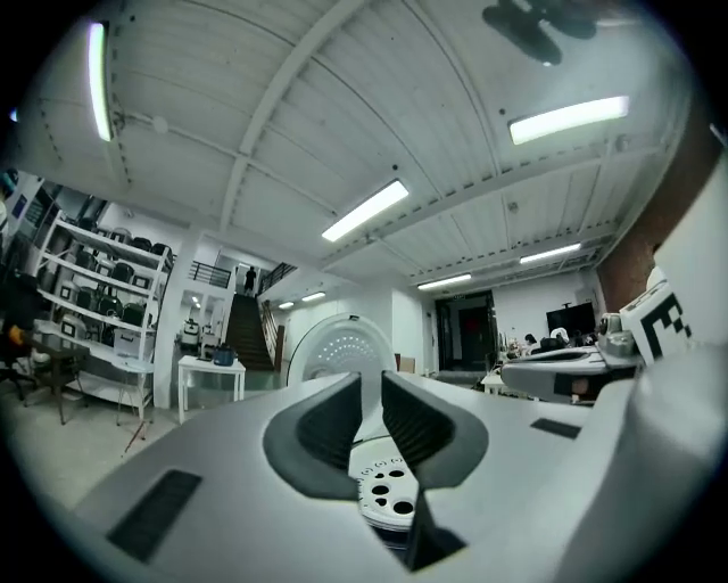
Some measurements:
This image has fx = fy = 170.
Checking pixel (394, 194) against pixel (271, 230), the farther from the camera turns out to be pixel (271, 230).
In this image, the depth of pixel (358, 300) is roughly 4.28 m.
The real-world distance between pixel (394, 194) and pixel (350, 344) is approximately 1.50 m.
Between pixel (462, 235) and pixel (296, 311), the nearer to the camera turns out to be pixel (462, 235).
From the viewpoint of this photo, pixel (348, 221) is 1.82 m away.
